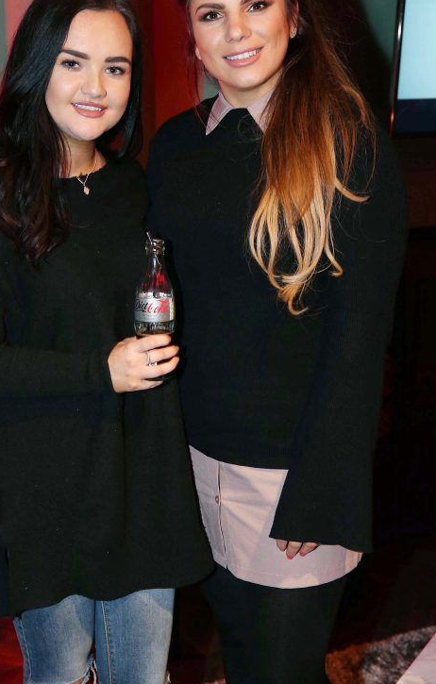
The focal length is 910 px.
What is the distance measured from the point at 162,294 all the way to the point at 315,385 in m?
0.29

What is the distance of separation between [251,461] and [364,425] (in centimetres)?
20

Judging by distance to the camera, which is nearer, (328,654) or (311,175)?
(311,175)

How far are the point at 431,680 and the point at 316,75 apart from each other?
1.05m

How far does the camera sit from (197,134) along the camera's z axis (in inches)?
63.0

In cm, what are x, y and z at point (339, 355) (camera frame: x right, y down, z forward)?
(19, 2, 142)

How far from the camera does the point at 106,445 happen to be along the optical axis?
1.44 metres

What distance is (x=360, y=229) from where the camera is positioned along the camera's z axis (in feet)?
4.58

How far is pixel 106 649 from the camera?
1.56m

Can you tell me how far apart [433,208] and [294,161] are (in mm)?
1995

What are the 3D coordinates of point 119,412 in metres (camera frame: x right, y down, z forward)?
(-0.16, 0.11, 1.45)

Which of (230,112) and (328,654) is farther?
(328,654)

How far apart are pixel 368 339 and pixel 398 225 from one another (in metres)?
0.18

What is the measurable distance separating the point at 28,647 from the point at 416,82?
7.02ft

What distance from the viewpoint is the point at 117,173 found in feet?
5.11

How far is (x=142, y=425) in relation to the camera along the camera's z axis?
1498 mm

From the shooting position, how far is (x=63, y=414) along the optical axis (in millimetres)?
1434

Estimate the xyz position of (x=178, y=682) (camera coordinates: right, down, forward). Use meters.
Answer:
(-0.10, 0.90, 2.40)

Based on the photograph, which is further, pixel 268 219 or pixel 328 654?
pixel 328 654

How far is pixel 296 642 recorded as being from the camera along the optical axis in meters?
1.49

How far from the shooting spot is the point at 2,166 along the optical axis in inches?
55.2
